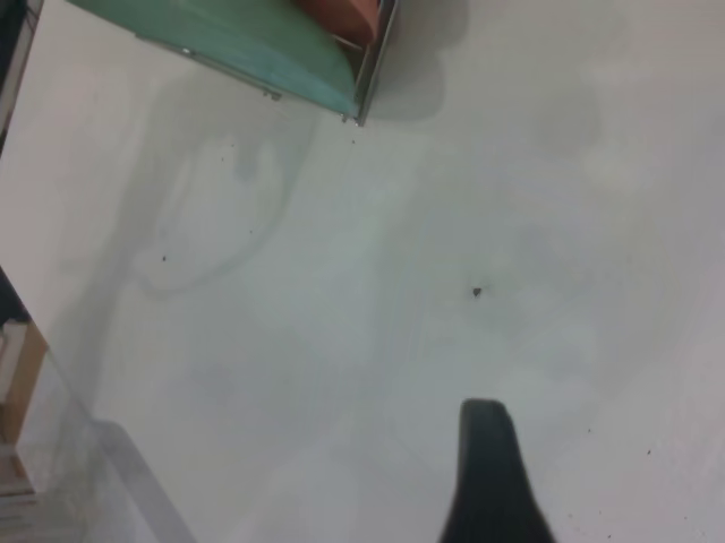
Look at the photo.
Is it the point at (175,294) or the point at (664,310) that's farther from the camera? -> point at (175,294)
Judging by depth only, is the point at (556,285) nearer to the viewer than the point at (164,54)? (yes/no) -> Yes
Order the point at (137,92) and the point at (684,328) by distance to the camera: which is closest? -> point at (684,328)
